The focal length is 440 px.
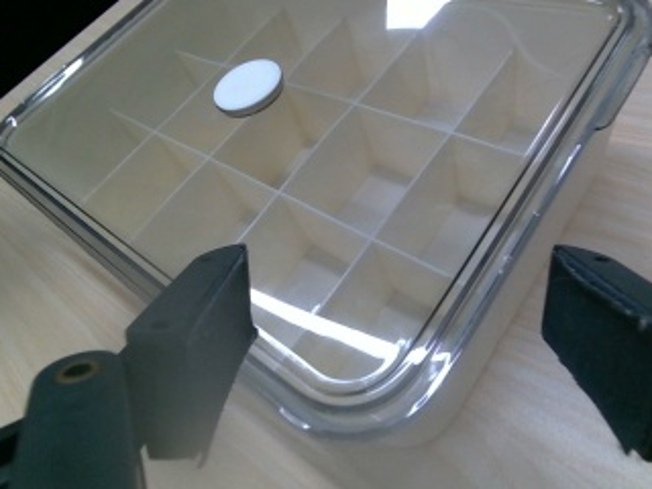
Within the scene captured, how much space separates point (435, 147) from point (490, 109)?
0.121ft

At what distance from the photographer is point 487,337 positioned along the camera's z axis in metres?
0.159

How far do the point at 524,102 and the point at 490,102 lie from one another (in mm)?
31

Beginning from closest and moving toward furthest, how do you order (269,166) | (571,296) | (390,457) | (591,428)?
1. (571,296)
2. (591,428)
3. (390,457)
4. (269,166)

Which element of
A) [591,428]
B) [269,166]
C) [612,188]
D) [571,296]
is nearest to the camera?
[571,296]

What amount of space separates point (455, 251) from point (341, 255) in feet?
0.191

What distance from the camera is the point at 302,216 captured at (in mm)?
217

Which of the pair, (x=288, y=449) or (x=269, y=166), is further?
(x=269, y=166)

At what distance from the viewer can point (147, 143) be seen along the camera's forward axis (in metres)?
0.277

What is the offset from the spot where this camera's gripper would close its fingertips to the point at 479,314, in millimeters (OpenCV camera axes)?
(26, 13, 9)

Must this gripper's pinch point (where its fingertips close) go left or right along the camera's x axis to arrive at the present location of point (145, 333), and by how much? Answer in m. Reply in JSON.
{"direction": "left", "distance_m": 0.043}

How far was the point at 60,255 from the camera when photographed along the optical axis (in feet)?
1.077

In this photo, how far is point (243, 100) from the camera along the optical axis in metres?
0.206

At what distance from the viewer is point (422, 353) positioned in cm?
11.7

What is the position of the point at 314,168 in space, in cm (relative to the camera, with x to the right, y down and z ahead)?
(-0.5, -3.9, 22.6)

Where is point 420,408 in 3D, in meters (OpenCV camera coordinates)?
(0.025, 0.043, 0.113)

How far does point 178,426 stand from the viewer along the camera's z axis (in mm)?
71

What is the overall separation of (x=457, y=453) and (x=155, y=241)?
17.8 cm

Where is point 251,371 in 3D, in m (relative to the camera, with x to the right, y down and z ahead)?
(-0.021, 0.037, 0.131)

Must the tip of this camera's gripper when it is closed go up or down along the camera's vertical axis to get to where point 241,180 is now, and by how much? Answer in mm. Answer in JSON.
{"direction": "up", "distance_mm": 40}

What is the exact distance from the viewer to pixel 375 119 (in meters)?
0.226

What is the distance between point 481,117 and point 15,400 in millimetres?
307

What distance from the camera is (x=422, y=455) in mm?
179

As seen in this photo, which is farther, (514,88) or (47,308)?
(47,308)

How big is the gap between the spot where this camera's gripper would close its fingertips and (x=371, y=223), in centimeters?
13.5

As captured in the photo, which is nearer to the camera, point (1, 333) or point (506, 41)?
point (506, 41)

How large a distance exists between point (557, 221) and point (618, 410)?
0.403 feet
